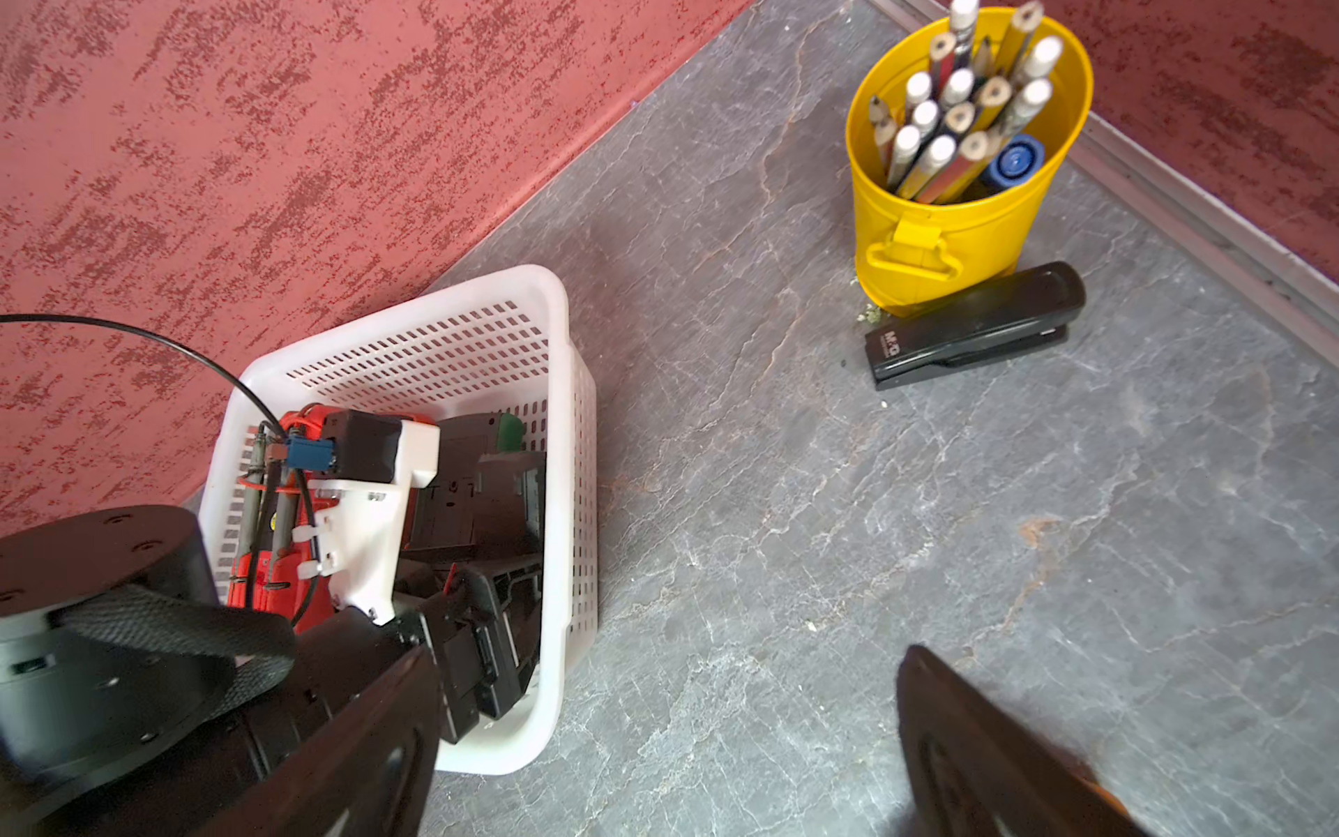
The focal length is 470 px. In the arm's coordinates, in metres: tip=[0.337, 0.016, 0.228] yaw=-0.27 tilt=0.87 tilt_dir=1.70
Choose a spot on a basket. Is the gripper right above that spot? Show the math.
Basket: pixel (435, 347)
Where the gripper would land: (815, 612)
Gap right in the image ≈ -0.259 m
Gap up in the image ≈ 0.176 m
Image right, in the arm's axes = (cos(yaw), sin(yaw)) = (cos(-0.27), sin(-0.27)) = (0.964, -0.267)
Image up, in the arm's axes = (-sin(yaw), cos(yaw)) = (0.267, 0.964)
Move = gap right · image right + gap up · image up = -0.259 · (0.964, -0.267) + 0.176 · (0.267, 0.964) = (-0.203, 0.239) m
Goal = tip + move = (0.337, 0.016) + (-0.203, 0.239) = (0.134, 0.255) m
Length of the move = √((-0.203)² + 0.239²) = 0.314 m
Lined up (within 0.02 m)? 0.314 ≥ 0.02, so no
